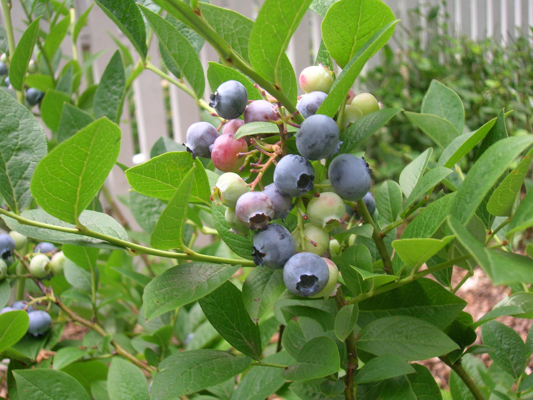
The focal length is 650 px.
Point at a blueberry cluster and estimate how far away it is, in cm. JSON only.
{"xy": [286, 178], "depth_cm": 20.1}
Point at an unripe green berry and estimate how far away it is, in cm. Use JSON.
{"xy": [331, 281], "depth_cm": 21.7}
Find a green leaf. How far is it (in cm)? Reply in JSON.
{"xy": [70, 238], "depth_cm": 21.9}
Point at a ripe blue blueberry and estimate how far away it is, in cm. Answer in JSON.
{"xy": [318, 137], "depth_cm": 19.9}
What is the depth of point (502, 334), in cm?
28.1
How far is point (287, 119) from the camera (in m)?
0.209
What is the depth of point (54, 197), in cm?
20.2
